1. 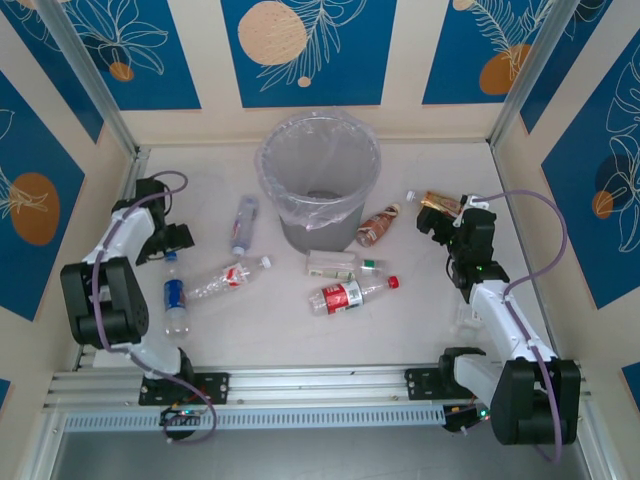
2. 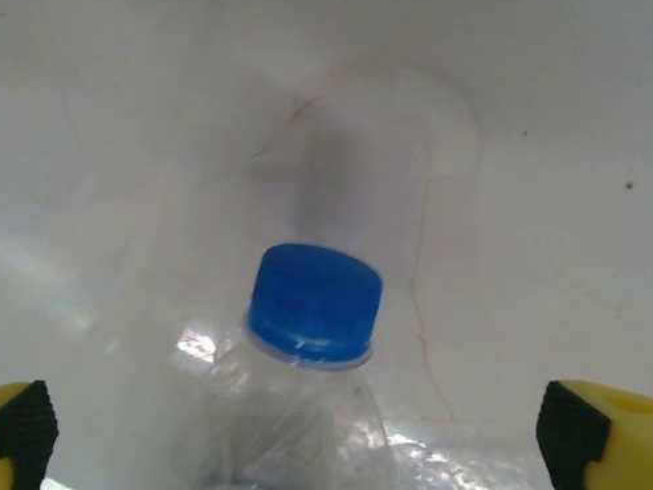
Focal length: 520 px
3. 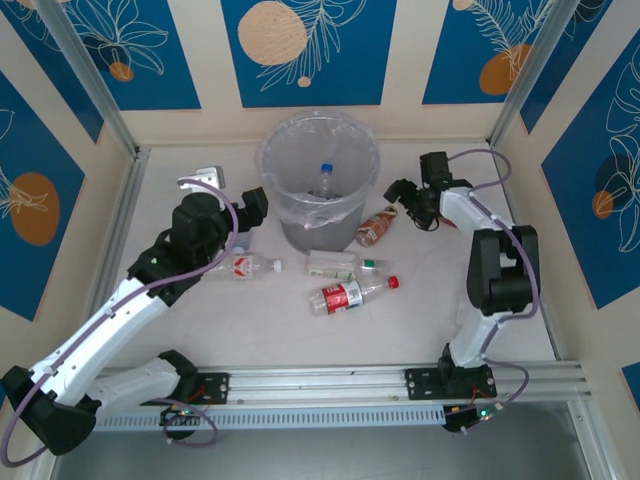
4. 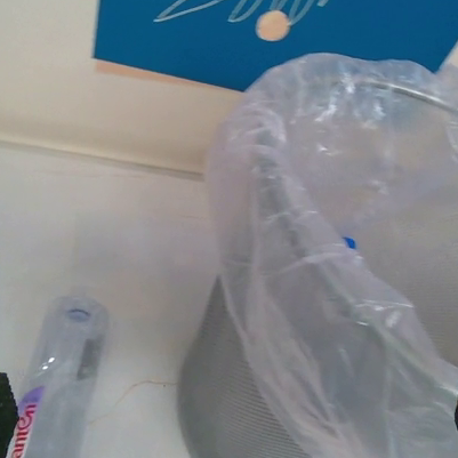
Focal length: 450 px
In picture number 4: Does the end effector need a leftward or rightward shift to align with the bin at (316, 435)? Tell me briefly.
I'm going with right.

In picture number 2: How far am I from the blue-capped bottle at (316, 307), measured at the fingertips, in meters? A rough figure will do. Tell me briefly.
Estimated at 0.03 m.

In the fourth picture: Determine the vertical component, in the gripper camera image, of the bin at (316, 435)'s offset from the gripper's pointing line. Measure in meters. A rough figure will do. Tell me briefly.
That's 0.10 m down, gripper frame.

